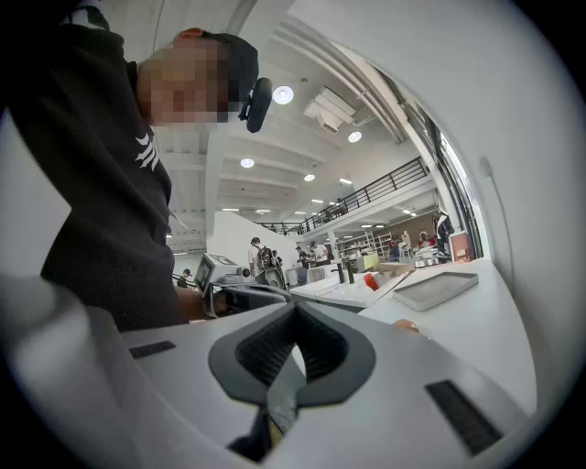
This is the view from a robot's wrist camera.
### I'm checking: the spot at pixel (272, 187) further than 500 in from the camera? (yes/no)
No

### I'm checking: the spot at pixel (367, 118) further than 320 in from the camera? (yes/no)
No

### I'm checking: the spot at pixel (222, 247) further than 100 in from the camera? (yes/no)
Yes

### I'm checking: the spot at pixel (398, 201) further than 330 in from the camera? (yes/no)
No

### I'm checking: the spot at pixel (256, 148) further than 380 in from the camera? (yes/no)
No

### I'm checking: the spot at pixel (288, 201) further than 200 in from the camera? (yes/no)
Yes

